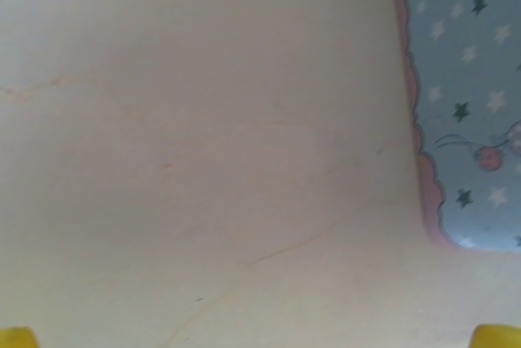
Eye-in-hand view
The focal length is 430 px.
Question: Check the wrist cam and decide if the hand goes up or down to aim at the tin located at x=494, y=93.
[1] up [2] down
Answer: 1

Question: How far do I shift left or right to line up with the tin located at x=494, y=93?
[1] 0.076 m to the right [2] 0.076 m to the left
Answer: 1

